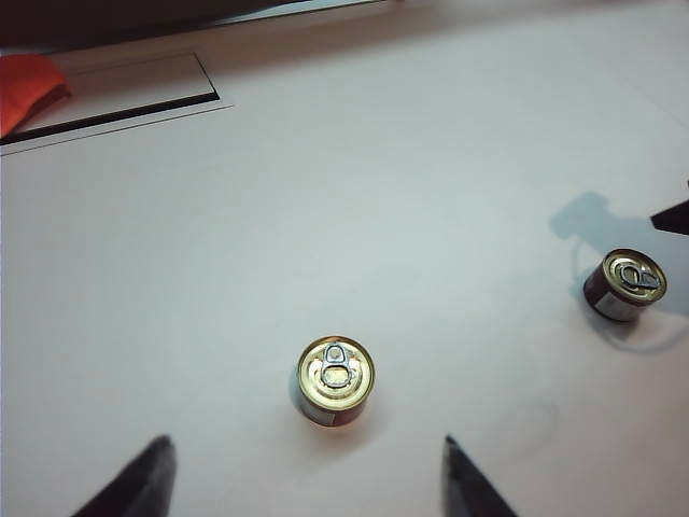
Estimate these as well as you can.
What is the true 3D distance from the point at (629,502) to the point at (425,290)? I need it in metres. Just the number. 0.213
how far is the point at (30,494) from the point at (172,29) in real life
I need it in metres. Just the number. 0.540
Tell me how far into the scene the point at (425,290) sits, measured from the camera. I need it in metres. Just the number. 0.432
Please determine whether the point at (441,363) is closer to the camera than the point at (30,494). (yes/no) no
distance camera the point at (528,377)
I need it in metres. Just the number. 0.393
